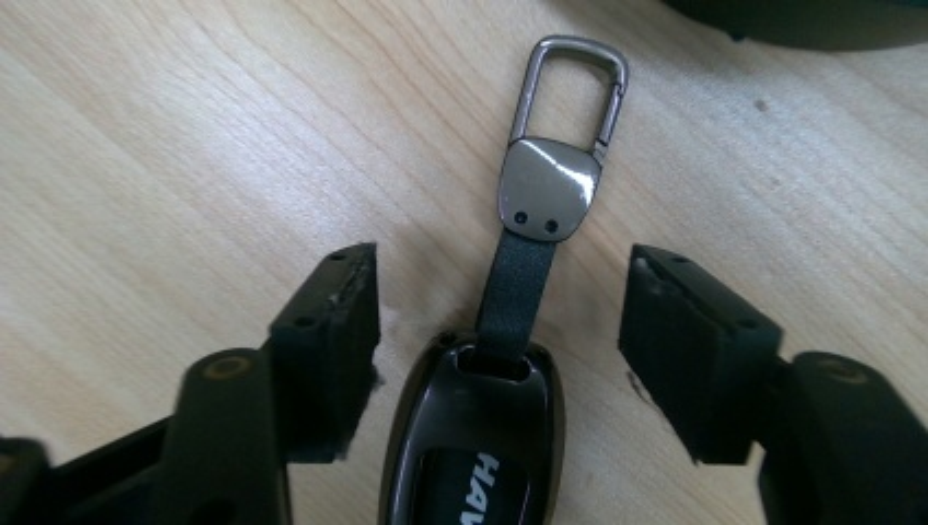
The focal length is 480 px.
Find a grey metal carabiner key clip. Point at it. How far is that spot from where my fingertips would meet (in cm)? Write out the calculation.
Where the fingertips would meet: pixel (500, 290), depth ~ 11.2 cm
Grey metal carabiner key clip: pixel (550, 180), depth ~ 10.0 cm
Forward = object depth - fingertip depth = 10.0 - 11.2 = -1.2 cm
Right of the fingertips ~ 0.9 cm
Down from the fingertips ~ -2.4 cm
Distance = sqrt(forward**2 + right**2 + down**2) = sqrt((-1.2)**2 + 0.9**2 + (-2.4)**2) = 2.8 cm
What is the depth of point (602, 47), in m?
0.100
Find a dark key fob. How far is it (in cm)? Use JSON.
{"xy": [476, 453], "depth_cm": 10.2}
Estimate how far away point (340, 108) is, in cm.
10.8
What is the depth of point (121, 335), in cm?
12.4
